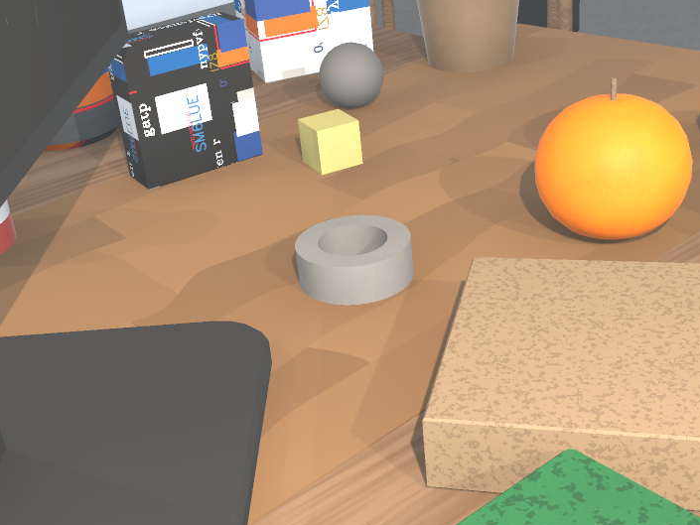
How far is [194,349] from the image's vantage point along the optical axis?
0.416 meters

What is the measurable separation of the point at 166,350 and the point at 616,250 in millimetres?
210

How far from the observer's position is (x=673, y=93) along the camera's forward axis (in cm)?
65.6

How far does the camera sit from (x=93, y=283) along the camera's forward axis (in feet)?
1.638

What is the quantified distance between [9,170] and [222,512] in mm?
145

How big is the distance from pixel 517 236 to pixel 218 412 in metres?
0.191

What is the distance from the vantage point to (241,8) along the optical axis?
779 mm

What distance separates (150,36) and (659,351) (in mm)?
352

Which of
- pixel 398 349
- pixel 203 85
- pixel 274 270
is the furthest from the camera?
pixel 203 85

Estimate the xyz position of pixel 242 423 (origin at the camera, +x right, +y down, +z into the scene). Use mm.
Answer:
(-38, 57, 367)

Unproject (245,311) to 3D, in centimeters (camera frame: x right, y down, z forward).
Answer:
(-4.7, 2.2, 46.0)

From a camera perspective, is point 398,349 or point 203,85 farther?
point 203,85

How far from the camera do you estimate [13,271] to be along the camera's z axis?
52.0 centimetres

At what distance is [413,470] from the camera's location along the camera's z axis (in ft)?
1.154

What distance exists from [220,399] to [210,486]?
5.0cm

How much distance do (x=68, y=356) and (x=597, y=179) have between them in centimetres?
23.7

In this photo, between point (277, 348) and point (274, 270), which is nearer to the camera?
point (277, 348)

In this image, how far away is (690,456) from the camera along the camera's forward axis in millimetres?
311

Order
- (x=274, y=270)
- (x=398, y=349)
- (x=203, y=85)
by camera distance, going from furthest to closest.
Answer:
(x=203, y=85), (x=274, y=270), (x=398, y=349)

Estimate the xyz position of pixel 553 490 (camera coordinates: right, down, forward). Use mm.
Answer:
(59, 66, 297)

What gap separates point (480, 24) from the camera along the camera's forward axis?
0.716m

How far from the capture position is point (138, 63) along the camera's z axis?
22.36 inches
